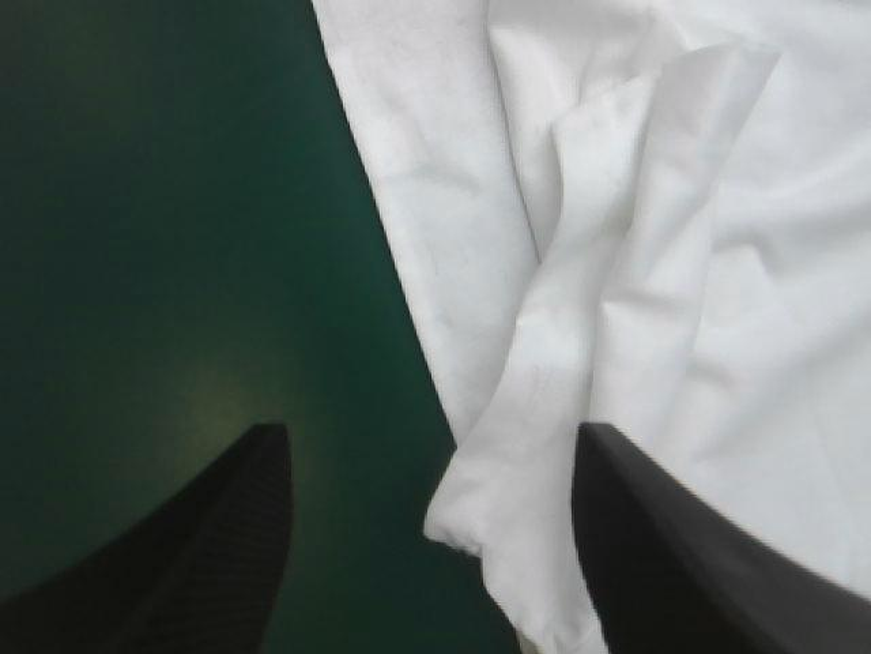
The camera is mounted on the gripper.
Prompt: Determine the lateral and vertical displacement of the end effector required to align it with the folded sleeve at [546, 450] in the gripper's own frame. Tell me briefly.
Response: It's 4.1cm to the right and 6.6cm down.

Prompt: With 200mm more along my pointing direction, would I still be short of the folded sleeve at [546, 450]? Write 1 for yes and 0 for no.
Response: 0

